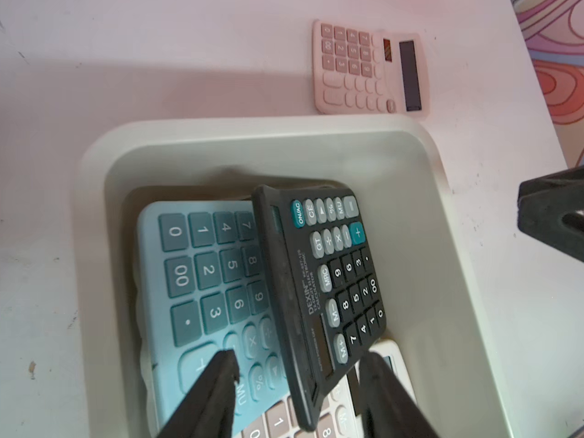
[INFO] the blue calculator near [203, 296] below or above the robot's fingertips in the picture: above
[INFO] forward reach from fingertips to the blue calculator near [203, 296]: 6.4 cm
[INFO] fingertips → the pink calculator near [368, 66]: 36.1 cm
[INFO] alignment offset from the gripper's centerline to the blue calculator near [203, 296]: 4.9 cm left, then 3.3 cm down
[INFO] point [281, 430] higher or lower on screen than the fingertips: lower
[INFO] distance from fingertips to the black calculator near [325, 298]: 10.5 cm
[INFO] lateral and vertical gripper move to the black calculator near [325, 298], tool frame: 2.0 cm right, then 5.7 cm down
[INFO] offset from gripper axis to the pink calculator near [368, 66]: 9.2 cm right, then 5.0 cm up
